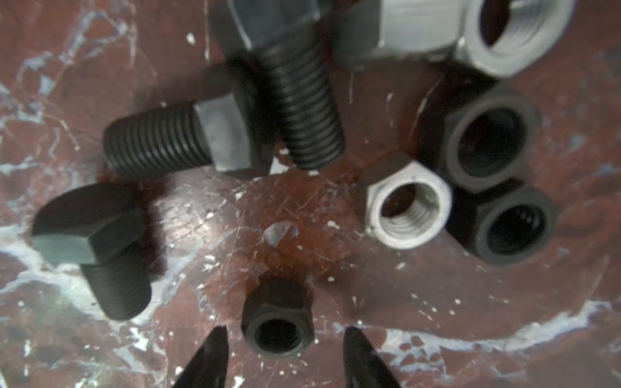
[INFO] deeper object, the small black nut at (276, 327) vs the big grey nut at (511, 14): small black nut
[INFO] pixel (358, 342) range from camera (cm): 8
[INFO] pixel (109, 315) camera distance (cm): 8
[INFO] the silver nut at (407, 205) range from camera (cm): 9
